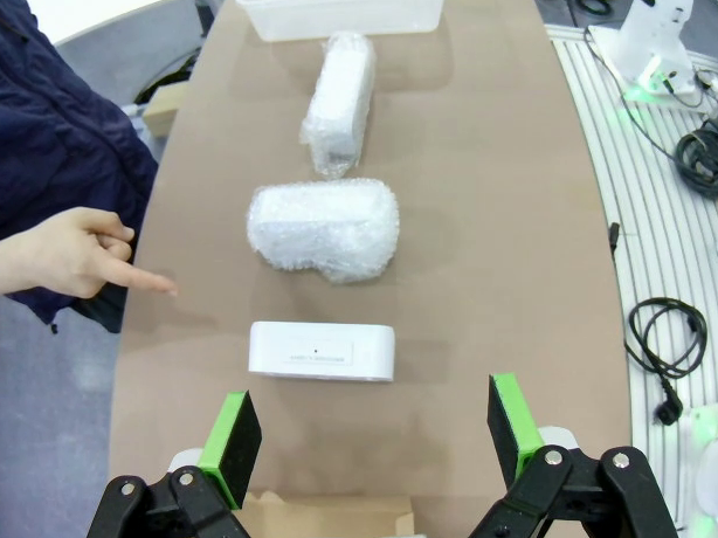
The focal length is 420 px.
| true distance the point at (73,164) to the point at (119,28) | 2464 mm |
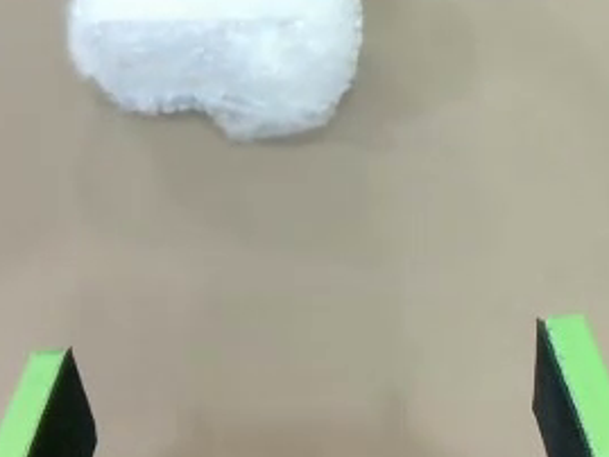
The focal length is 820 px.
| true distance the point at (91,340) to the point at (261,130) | 150 mm |
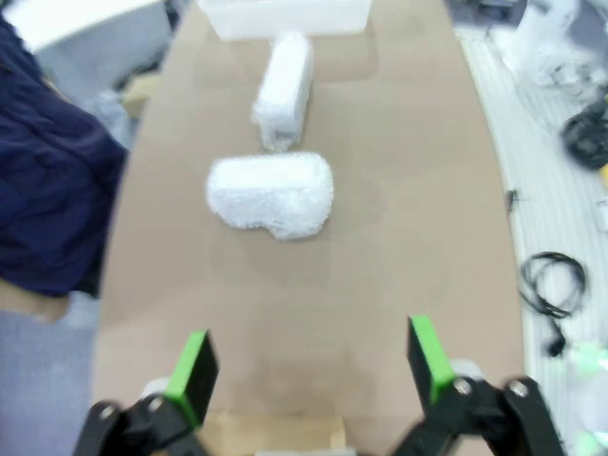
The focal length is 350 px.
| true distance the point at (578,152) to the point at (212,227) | 760 mm |
